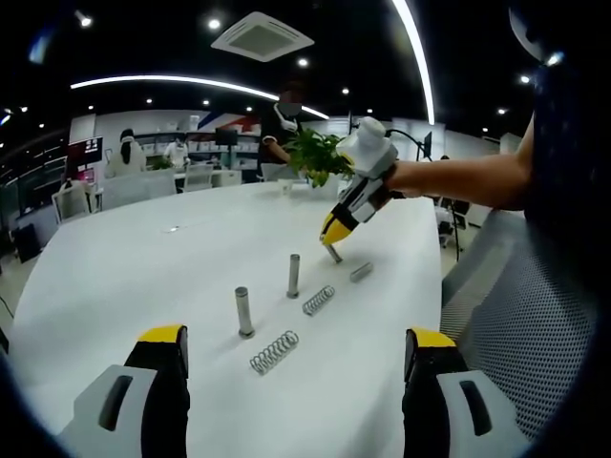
Q: Can you tell how far the spot at pixel (258,195) is from the camera?
A: Approx. 949mm
Q: In this picture, how far from the camera is the spot at pixel (159,241)?
A: Approx. 377mm
Q: does the spot at pixel (168,317) exceed 90mm in distance from the camera
A: Yes
Q: what is distance of the spot at pixel (227,83) to the camera
A: Approx. 2615mm
Q: How far is the spot at pixel (155,133) from me, looking through this camera?
A: Approx. 2865mm
Q: Work out how far the spot at pixel (195,181) is from the camera's viewpoint.
A: Approx. 2511mm
Q: Give me the range from the camera to the spot at pixel (142,250).
A: Approx. 330mm
